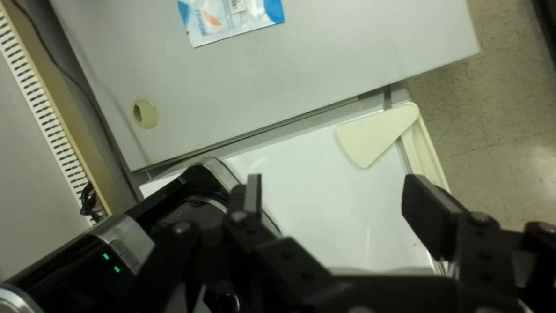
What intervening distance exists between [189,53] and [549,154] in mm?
1308

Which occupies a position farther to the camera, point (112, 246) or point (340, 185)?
point (340, 185)

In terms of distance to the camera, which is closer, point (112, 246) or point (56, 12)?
point (112, 246)

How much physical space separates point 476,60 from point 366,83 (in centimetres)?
86.2

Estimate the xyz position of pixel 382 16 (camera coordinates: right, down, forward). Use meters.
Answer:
(0.180, -0.243, 0.599)

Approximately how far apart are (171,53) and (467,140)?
3.735ft

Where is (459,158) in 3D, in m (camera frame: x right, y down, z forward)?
(0.711, 0.008, 1.359)

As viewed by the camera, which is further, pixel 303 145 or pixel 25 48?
pixel 25 48

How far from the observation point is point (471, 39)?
0.567 metres

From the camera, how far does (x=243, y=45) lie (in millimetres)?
688

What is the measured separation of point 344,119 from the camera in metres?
0.527

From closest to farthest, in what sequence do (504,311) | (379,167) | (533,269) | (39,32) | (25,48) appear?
(504,311) → (533,269) → (379,167) → (25,48) → (39,32)

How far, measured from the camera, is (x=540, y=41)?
119.0 centimetres

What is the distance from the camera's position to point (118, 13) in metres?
0.756

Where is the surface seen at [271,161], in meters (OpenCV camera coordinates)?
(-0.010, 0.009, 0.551)

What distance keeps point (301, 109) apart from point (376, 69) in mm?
159

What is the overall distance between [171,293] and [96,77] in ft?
2.870

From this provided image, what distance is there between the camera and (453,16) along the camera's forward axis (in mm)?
567

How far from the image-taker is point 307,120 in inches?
25.36

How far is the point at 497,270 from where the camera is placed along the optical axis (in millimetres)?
91

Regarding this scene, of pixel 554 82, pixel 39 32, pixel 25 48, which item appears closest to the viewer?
pixel 25 48

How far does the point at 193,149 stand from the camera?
2.497ft

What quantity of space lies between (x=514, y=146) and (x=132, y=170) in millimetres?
1318
